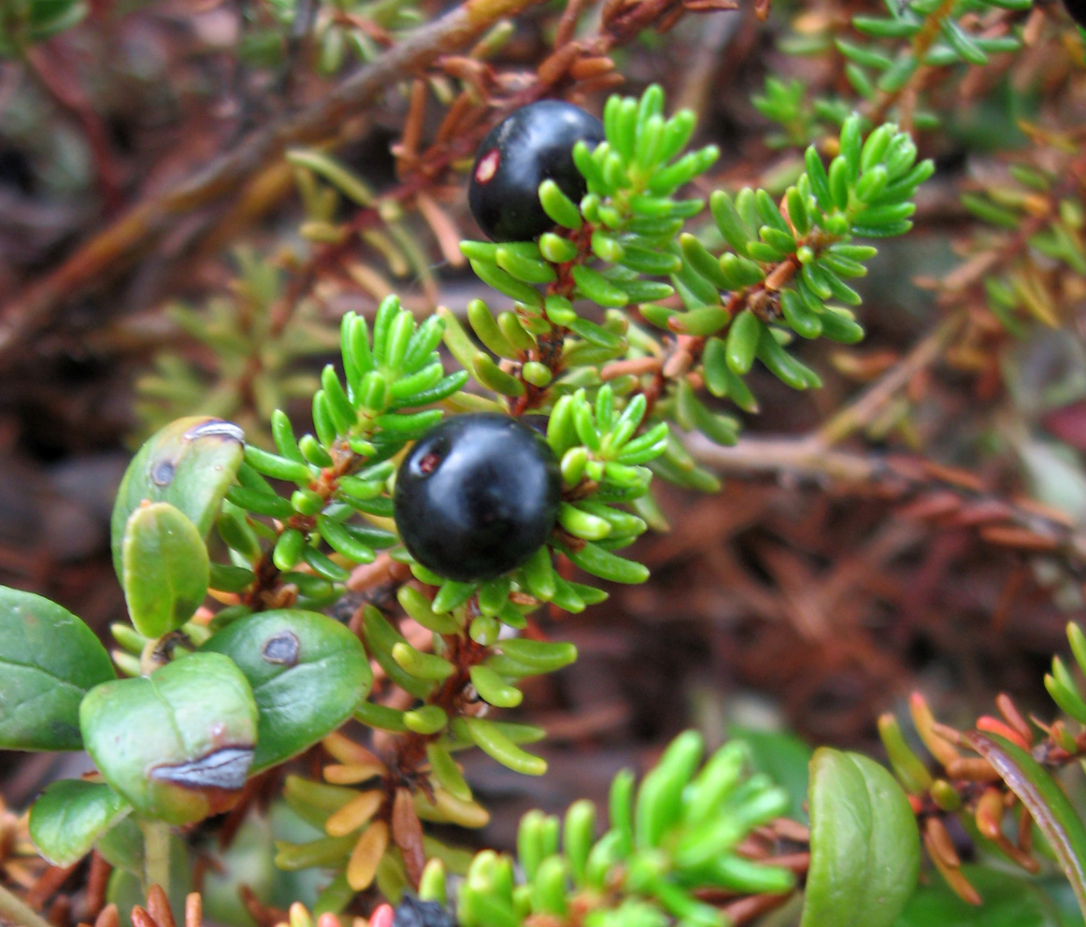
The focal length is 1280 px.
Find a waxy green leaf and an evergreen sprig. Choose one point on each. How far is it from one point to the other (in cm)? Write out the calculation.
Waxy green leaf: at (175, 736), depth ~ 5.3 cm
Evergreen sprig: at (792, 260), depth ~ 6.5 cm
Gap across the image ~ 3.5 cm
Depth gap = 6.5 - 5.3 = 1.2 cm
Straight-line distance = sqrt(gap across the image**2 + depth gap**2) = sqrt(3.5**2 + 1.2**2) = 3.7 cm
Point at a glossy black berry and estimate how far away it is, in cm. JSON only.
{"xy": [476, 495], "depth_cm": 5.5}
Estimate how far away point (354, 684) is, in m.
0.059
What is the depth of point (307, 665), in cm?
5.9
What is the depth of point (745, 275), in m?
0.066
